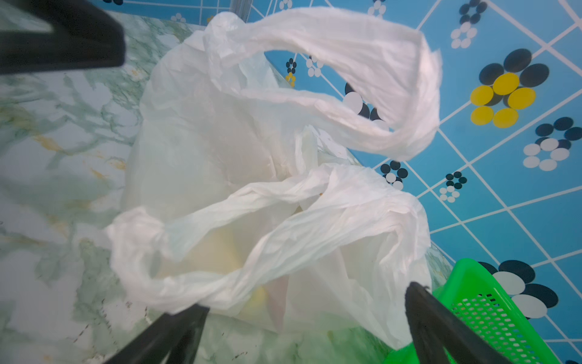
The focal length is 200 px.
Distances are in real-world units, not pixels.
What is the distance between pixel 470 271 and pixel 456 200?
0.567 feet

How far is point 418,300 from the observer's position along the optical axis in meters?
0.081

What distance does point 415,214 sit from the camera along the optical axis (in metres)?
0.139

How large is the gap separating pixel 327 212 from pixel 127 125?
12.13 inches

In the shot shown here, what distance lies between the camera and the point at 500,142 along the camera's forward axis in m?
0.382

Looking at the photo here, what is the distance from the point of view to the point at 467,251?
0.472m

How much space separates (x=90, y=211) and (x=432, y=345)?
0.294 metres

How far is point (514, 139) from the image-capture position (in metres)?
0.369

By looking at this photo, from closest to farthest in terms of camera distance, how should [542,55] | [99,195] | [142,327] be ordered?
[142,327] < [99,195] < [542,55]

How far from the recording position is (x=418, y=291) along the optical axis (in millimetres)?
82

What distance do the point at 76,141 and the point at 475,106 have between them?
1.993 ft

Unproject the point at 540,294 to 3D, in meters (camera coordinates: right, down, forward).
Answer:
(0.482, 0.230, 0.419)

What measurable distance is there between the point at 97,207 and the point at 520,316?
0.583 meters

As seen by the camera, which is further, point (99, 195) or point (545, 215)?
point (545, 215)

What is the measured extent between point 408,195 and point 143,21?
56.0 centimetres

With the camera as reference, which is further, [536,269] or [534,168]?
[536,269]

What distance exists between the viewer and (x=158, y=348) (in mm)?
62

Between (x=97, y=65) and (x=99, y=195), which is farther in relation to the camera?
(x=99, y=195)

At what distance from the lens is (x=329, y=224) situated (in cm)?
11.1

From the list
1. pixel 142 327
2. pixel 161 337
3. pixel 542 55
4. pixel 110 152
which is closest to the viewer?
pixel 161 337

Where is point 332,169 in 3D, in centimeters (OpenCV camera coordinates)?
(1.7, -0.4, 13.1)

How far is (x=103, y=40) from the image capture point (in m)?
0.070

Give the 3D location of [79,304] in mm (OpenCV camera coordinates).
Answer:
(-189, 99, 168)
